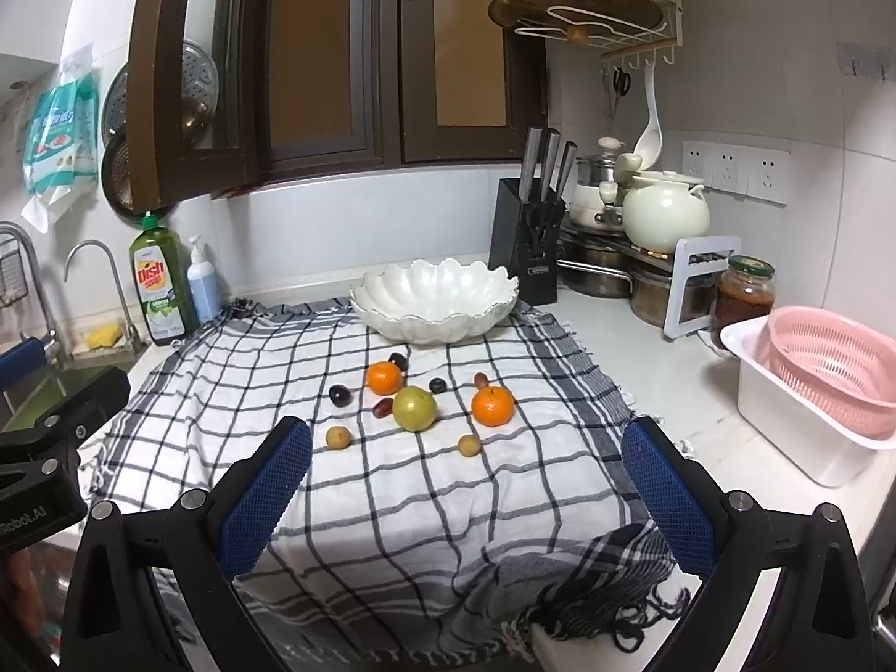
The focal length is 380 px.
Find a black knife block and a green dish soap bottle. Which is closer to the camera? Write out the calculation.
Black knife block: at (524, 230), depth ≈ 65.2 cm
Green dish soap bottle: at (154, 252), depth ≈ 51.8 cm
Compare the depths: 51.8 < 65.2
Closer to the camera: green dish soap bottle
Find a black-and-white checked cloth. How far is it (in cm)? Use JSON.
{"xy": [404, 547], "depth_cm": 28.2}
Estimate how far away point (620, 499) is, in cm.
28.9
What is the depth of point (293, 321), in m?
0.676
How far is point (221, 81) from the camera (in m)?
0.514
